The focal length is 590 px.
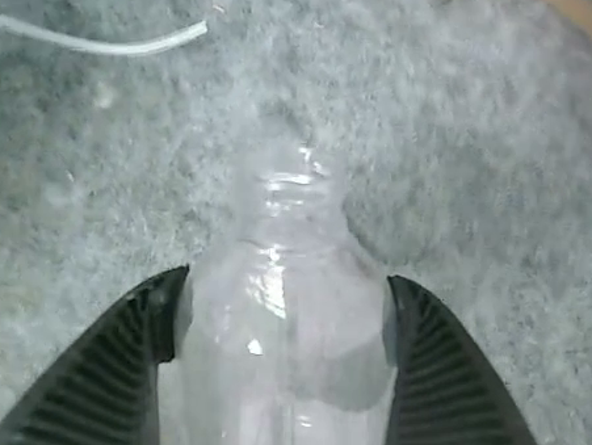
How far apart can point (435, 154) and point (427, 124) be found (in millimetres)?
11

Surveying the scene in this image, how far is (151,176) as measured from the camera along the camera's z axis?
200mm

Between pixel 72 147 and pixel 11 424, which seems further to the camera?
pixel 72 147

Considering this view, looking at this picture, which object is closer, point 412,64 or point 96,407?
point 96,407

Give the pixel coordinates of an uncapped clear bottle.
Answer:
[282, 339]

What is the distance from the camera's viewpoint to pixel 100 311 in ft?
0.698

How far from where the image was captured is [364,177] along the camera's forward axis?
0.203 metres

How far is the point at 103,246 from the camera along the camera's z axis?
206 millimetres

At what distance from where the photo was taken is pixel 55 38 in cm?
18.7

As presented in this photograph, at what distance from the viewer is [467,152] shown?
7.96 inches

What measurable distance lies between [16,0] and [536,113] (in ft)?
0.568

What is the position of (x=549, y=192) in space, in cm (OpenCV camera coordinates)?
(8.7, -1.1, 20.6)

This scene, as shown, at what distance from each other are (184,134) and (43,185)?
51 millimetres

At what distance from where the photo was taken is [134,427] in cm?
9.2

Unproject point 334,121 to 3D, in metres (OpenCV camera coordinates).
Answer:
(0.013, -0.034, 0.197)

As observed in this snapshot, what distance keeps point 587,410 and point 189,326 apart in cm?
17.5

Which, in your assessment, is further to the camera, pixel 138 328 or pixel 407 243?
pixel 407 243

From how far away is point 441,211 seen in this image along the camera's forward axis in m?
0.207

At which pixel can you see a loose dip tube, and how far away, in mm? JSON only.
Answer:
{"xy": [53, 37], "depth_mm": 187}
